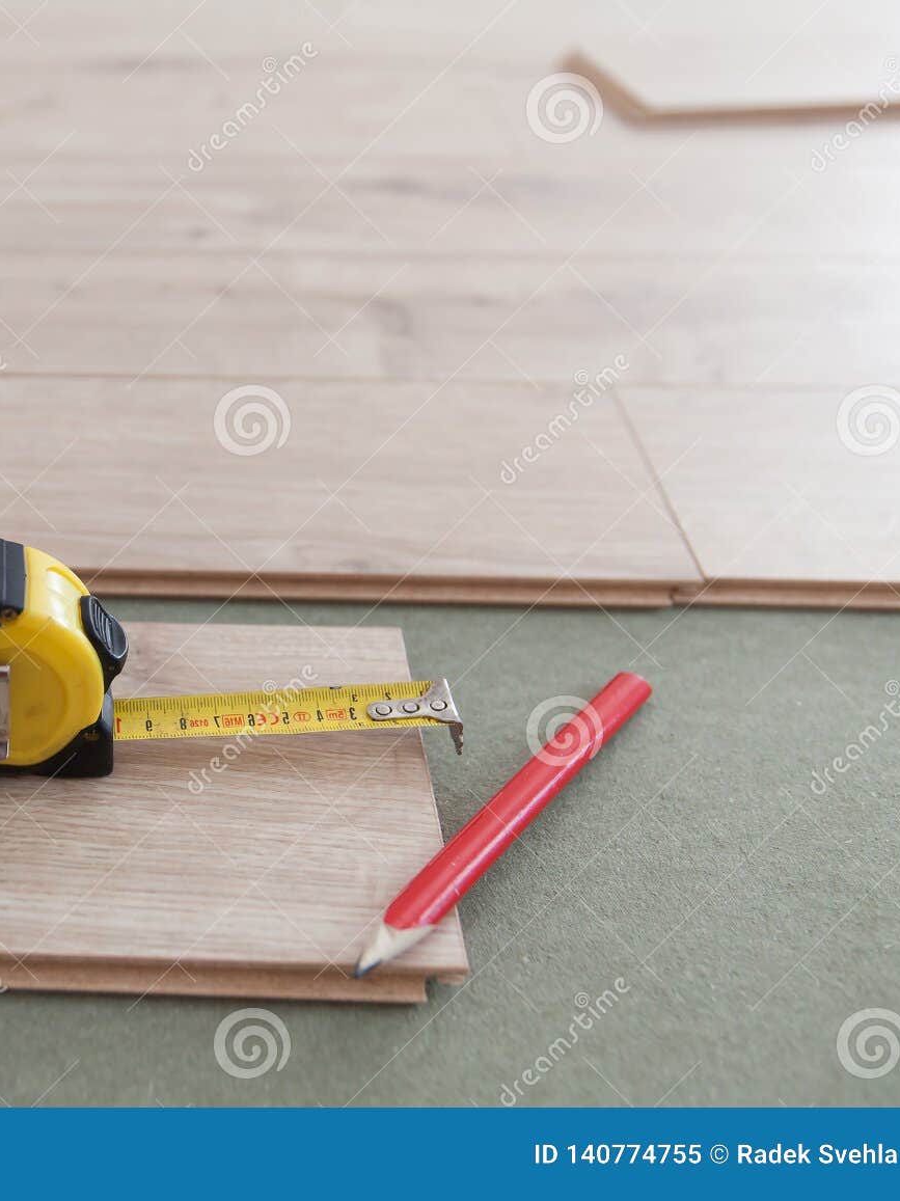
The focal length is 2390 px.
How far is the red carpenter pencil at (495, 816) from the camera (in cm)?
71.8
